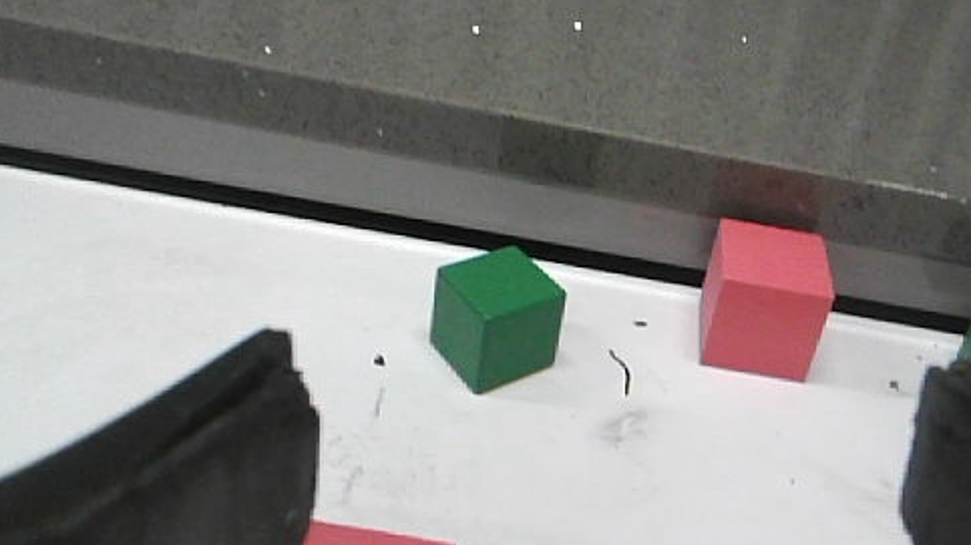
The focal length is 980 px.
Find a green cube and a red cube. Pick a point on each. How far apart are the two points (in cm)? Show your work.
Green cube: pixel (499, 308), depth ~ 47.3 cm
Red cube: pixel (766, 288), depth ~ 50.9 cm
Gap in the image plane ~ 13.3 cm
Depth gap = 50.9 - 47.3 = 3.6 cm
Straight-line distance = sqrt(gap in the image plane**2 + depth gap**2) = sqrt(13.3**2 + 3.6**2) = 13.8 cm
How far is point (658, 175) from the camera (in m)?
0.56
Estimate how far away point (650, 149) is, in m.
0.55
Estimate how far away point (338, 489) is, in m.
0.43
